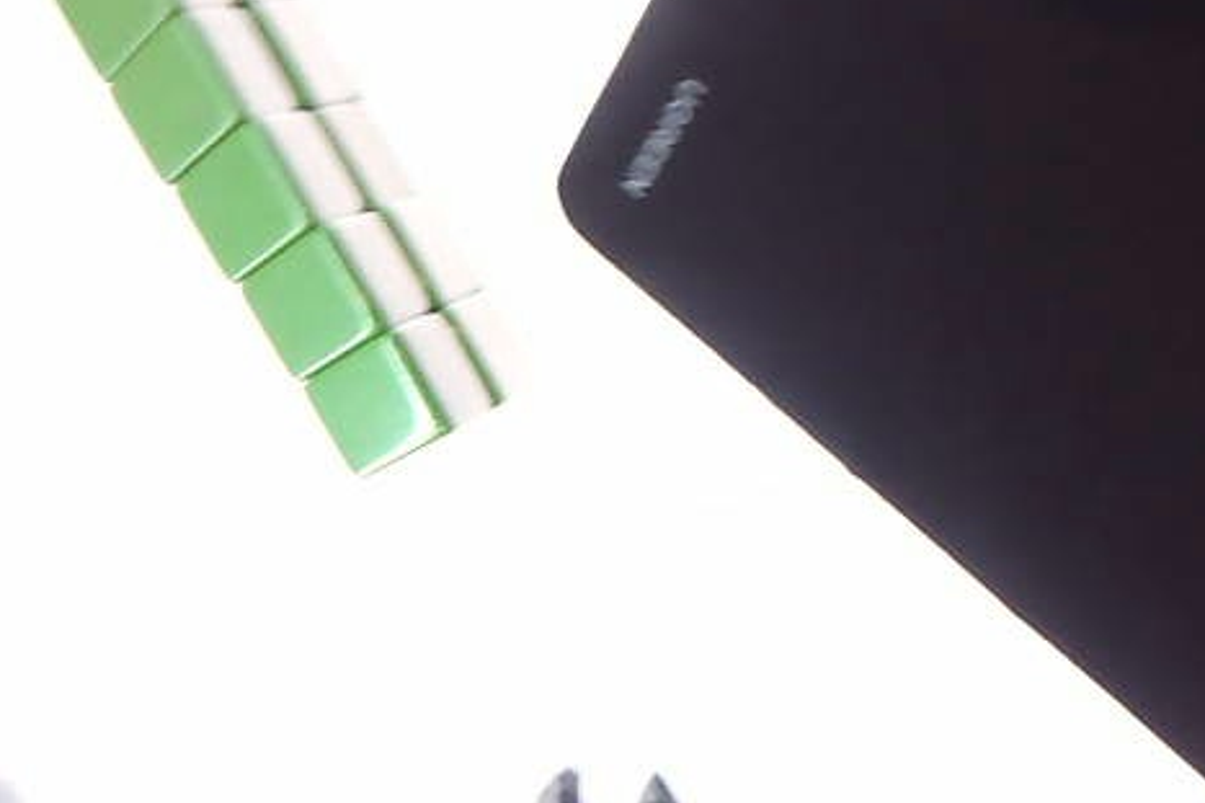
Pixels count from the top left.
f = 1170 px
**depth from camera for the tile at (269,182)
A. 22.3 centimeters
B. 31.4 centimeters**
B

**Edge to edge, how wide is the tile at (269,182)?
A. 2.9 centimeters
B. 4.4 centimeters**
B

